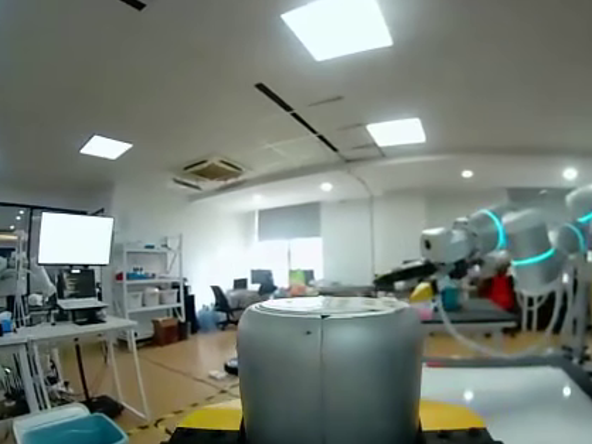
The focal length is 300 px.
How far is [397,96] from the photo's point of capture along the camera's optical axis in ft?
8.410

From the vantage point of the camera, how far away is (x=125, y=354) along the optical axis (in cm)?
321.2

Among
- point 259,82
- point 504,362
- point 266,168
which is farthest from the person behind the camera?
point 266,168

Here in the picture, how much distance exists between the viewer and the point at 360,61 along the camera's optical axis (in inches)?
82.95

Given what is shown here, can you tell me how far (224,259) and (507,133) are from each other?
16.779ft

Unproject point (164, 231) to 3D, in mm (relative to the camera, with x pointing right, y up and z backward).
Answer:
(-2278, -86, -4875)

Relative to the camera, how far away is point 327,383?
0.200 feet

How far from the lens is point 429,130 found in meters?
3.137

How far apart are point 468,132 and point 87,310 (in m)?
4.059

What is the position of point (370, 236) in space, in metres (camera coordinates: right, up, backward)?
(1.235, -0.237, -4.900)

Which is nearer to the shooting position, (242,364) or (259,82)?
(242,364)

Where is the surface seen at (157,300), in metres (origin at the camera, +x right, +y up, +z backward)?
(-2.224, -1.145, -4.295)

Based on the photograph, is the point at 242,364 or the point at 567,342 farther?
the point at 567,342

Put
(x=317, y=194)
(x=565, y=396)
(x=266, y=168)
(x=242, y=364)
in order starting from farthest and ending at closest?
(x=317, y=194), (x=266, y=168), (x=565, y=396), (x=242, y=364)

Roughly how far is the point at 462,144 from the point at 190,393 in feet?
13.503

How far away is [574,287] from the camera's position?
1.465m

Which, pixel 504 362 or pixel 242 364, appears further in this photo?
pixel 504 362

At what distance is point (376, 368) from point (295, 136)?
3584 millimetres

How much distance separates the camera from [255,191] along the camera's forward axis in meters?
5.120

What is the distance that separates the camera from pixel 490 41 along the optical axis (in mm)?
1566

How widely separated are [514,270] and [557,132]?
135.63 inches

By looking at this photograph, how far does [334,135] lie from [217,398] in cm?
301.0

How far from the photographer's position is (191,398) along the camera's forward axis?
2080 millimetres
